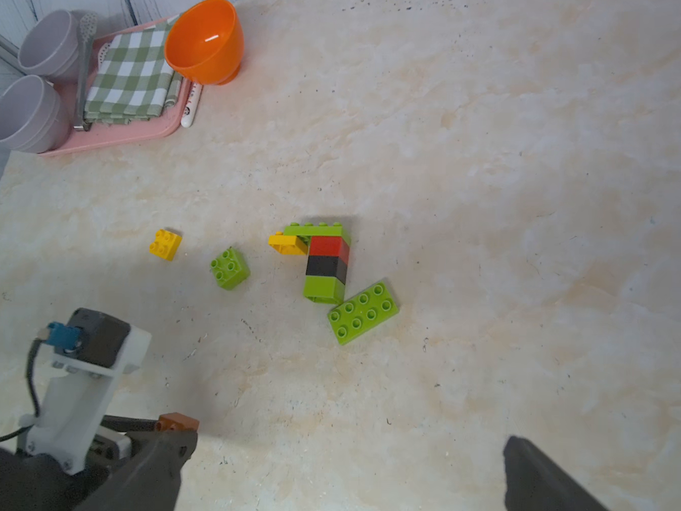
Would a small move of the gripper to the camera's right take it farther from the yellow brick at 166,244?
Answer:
yes
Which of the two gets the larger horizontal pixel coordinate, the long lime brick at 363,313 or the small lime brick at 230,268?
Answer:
the long lime brick
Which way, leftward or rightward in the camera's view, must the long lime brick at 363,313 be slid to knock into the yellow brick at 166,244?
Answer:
leftward
